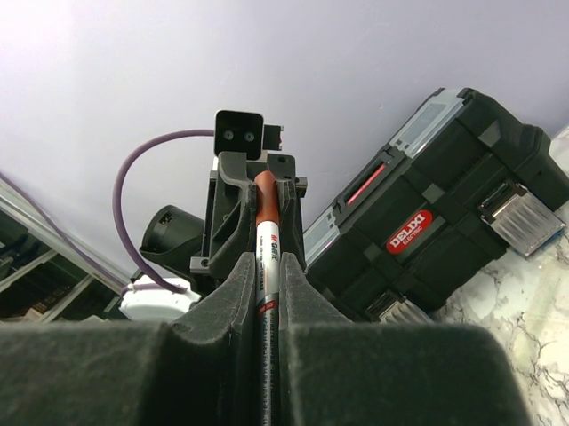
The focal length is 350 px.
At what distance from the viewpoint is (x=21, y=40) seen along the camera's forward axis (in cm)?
63.4

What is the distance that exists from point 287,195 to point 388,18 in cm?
55.7

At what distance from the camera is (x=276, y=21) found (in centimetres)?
60.1

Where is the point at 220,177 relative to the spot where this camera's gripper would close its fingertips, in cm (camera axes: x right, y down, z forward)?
(-4.4, -4.8, 11.5)

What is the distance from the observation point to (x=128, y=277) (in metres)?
0.786

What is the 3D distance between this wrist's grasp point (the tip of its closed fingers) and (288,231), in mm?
38

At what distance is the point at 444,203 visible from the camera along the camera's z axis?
1.560 feet

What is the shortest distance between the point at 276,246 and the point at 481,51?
25.32 inches

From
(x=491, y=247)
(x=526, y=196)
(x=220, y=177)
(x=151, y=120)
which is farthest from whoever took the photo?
(x=151, y=120)

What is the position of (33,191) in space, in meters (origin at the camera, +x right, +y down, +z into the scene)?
(-0.540, -0.051, 0.735)

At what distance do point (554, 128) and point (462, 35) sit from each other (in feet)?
0.806

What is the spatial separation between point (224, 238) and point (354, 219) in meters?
0.322

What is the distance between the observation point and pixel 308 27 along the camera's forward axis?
23.69 inches

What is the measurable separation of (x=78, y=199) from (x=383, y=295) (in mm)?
644

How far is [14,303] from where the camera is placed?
2.114m

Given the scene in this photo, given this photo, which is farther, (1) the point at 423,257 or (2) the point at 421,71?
(2) the point at 421,71

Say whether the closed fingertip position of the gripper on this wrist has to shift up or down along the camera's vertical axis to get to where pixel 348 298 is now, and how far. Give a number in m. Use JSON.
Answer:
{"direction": "down", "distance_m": 0.108}

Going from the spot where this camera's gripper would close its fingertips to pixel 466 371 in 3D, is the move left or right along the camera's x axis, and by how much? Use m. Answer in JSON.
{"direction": "right", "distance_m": 0.023}

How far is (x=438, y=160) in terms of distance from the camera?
473 mm

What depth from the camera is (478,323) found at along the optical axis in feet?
1.568

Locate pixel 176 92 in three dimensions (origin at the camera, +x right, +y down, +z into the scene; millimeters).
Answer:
(-207, -230, 653)

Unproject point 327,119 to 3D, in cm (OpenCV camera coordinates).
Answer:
(7.6, -17.9, 65.3)

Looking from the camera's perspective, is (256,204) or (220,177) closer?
(256,204)

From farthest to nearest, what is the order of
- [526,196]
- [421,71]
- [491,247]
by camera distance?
[421,71] > [491,247] > [526,196]

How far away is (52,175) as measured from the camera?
28.39 inches

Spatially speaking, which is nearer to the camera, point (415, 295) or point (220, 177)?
point (220, 177)

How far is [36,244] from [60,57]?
96.53 inches
